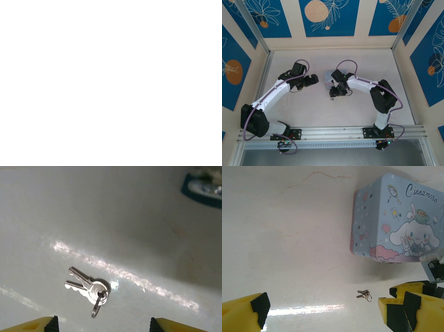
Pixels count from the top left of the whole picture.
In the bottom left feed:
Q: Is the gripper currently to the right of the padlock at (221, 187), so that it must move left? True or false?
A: False.
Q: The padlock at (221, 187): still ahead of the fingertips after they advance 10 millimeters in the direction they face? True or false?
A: True.
